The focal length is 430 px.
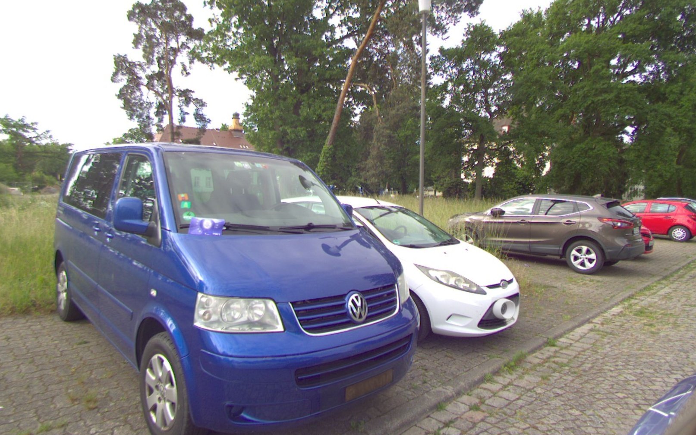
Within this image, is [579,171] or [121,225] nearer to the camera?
[121,225]

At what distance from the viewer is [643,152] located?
42395 mm

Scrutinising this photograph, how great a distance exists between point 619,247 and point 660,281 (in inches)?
33.8

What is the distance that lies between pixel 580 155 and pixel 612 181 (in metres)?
21.6

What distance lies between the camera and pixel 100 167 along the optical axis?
4001 millimetres

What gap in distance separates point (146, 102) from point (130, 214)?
154 ft

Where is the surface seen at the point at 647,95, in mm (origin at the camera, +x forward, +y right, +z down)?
(42497, 28428, -11273)

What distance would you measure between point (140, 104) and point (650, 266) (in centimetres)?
4598

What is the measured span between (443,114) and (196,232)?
127 feet

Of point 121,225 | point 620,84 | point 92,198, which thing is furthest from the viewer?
point 620,84

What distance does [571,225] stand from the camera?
9.42 metres

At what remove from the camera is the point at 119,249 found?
3.22 m

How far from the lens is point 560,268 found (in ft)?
31.6

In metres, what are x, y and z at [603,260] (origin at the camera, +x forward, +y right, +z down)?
(9.09, 5.14, 0.82)

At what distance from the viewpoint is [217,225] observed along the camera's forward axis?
9.11ft

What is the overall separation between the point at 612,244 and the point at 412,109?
24.6m

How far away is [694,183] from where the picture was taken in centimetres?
6784

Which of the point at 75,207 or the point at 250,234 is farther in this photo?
the point at 75,207

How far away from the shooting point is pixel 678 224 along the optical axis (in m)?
16.8

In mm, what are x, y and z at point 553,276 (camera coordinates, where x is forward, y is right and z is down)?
(8692, 3972, 1094)

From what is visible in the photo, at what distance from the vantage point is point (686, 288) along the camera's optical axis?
26.1 ft

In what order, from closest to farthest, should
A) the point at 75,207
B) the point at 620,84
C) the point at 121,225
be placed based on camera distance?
the point at 121,225, the point at 75,207, the point at 620,84
